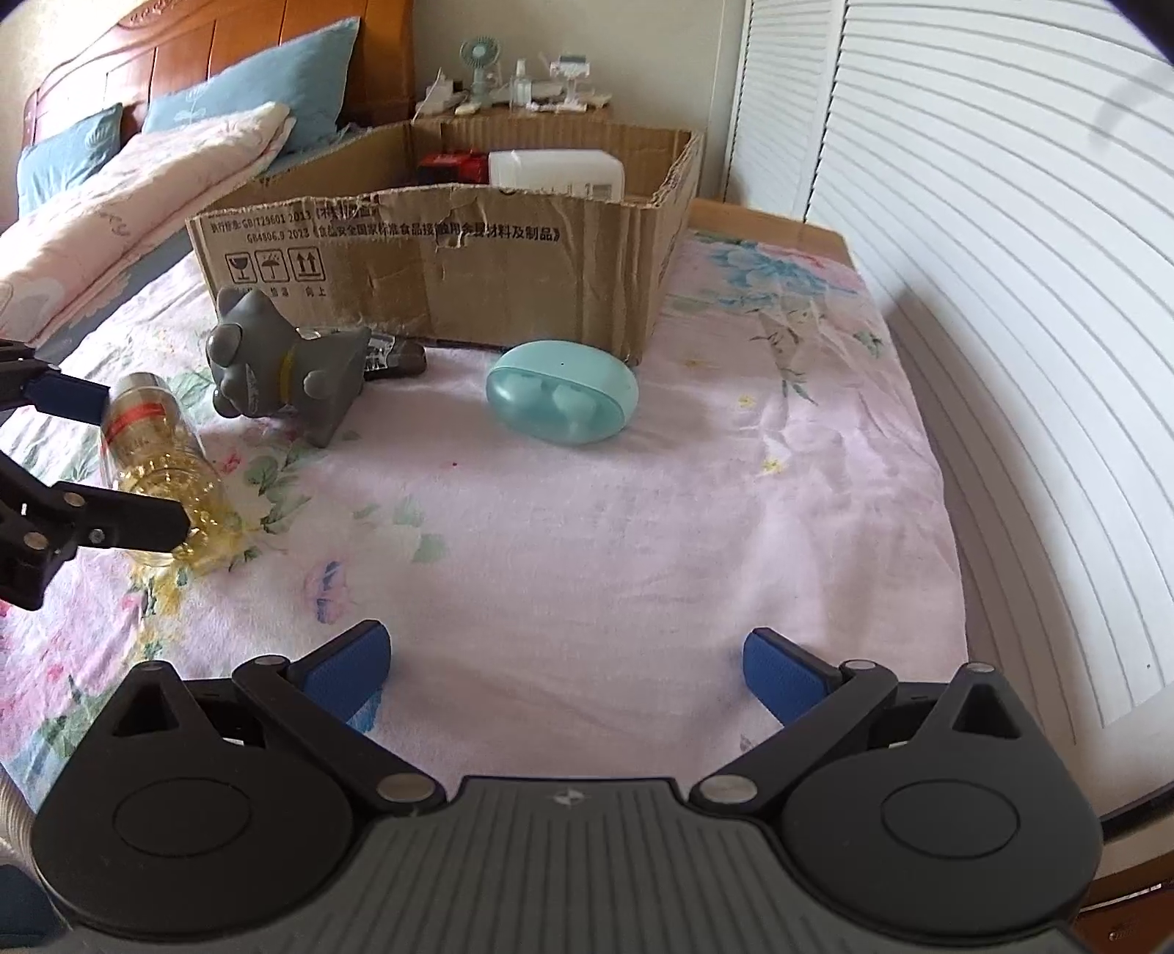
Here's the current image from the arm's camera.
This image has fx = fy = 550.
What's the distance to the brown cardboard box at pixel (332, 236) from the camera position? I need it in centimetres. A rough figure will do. around 21 cm
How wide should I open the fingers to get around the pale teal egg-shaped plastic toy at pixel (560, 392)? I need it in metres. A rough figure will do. around 0.06 m
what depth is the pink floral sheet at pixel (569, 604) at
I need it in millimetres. around 161 mm
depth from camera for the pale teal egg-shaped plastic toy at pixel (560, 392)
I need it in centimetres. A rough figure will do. around 20 cm
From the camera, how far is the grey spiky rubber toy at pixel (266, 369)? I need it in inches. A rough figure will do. around 7 in
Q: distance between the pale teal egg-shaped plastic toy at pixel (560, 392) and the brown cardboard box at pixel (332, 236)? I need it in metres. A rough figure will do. around 0.13 m
